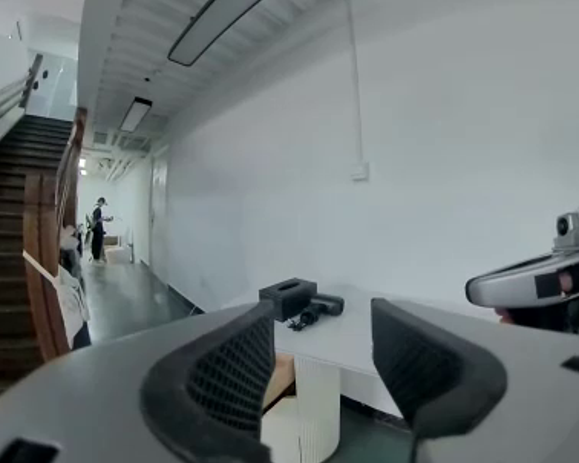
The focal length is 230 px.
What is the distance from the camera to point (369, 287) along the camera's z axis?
106.3 cm

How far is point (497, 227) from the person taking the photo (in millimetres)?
660

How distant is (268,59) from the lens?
58.53 inches

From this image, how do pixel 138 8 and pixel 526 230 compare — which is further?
pixel 138 8

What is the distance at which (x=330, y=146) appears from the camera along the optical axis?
1.156 metres

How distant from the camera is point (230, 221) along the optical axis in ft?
6.189

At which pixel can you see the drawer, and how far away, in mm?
[278,387], 734 mm

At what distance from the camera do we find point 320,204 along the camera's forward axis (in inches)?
48.47

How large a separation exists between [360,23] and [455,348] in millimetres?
1515

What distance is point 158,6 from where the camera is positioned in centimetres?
109.3

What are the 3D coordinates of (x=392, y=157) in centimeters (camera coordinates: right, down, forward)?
(46.0, -32.5, 92.4)

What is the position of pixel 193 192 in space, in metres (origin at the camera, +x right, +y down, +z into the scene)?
(-1.036, -0.396, 2.408)

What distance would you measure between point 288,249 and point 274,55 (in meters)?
1.421

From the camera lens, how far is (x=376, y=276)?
1037 millimetres

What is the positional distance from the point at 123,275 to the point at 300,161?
3926 millimetres

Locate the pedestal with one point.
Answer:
(299, 417)

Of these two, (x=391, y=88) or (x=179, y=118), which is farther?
(x=179, y=118)

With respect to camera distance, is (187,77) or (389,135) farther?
(187,77)

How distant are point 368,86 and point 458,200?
27.74 inches
